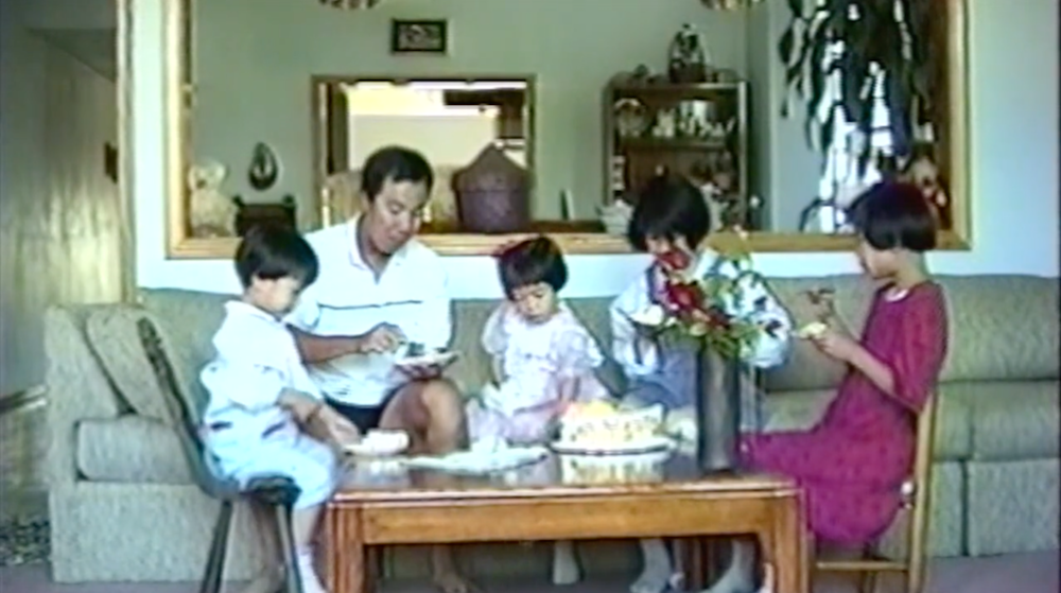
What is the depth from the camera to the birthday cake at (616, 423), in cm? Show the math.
Opposite edges: (560, 423), (662, 427)
True span across the view ~ 20.1 cm
Span in pixels = sqrt((662 - 560)**2 + (427 - 423)**2) = 102 px
Focal length ~ 1650 px
Depth = focal length * true span / span in pixels = 1650 * 20.1 / 102 = 325.1 cm
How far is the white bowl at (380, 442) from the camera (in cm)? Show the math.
Opposite edges: (345, 445), (408, 445)
True span across the view ~ 13.0 cm
Span in pixels = 408 - 345 = 63 px
Depth = focal length * true span / span in pixels = 1650 * 13.0 / 63 = 340.5 cm
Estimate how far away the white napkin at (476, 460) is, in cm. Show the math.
Opposite edges: (404, 464), (550, 453)
True span across the view ~ 28.4 cm
Span in pixels = sqrt((550 - 404)**2 + (464 - 453)**2) = 146 px
Depth = focal length * true span / span in pixels = 1650 * 28.4 / 146 = 321.0 cm
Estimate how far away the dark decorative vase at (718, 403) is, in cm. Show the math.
Opposite edges: (716, 349), (715, 472)
True span across the view ~ 23.2 cm
Span in pixels = sqrt((716 - 715)**2 + (472 - 349)**2) = 123 px
Depth = focal length * true span / span in pixels = 1650 * 23.2 / 123 = 311.2 cm
